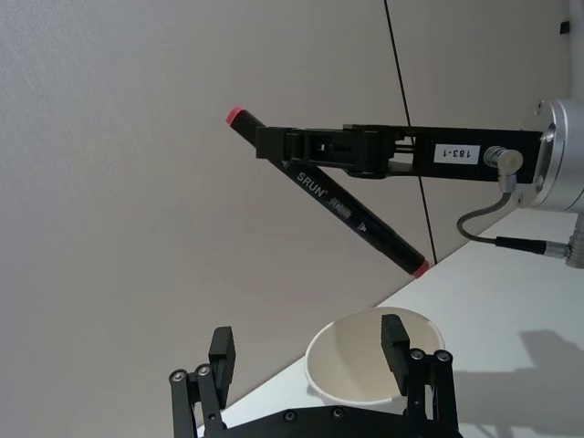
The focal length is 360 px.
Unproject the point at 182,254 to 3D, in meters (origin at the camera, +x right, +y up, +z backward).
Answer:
(-0.102, -0.037, -0.328)

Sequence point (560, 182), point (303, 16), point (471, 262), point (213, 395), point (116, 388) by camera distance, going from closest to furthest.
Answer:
point (213, 395), point (560, 182), point (116, 388), point (303, 16), point (471, 262)

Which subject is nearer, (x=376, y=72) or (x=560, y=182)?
(x=560, y=182)

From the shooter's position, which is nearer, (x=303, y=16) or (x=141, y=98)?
(x=141, y=98)

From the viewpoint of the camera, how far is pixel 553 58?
0.613 meters

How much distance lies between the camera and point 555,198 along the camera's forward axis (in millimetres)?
173

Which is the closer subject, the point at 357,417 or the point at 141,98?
the point at 357,417

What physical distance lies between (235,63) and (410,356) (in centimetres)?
29.0

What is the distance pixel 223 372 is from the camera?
151 millimetres

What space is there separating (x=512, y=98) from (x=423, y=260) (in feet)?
1.604

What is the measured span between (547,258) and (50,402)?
561 millimetres

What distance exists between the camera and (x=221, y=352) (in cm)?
15.4

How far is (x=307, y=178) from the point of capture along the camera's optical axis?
200 mm

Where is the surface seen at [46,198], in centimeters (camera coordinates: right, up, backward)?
(-18.8, 1.1, -27.0)

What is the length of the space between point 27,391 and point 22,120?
0.678 ft

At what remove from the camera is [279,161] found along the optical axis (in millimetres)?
197

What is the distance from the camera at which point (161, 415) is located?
0.335 metres

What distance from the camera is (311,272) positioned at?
0.406m

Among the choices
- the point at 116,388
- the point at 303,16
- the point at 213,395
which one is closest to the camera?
the point at 213,395

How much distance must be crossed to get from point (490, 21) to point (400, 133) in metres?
0.480

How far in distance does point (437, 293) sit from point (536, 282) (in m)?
0.112

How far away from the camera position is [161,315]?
32.5 cm

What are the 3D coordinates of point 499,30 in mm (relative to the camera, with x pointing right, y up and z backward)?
(305, 271, -527)
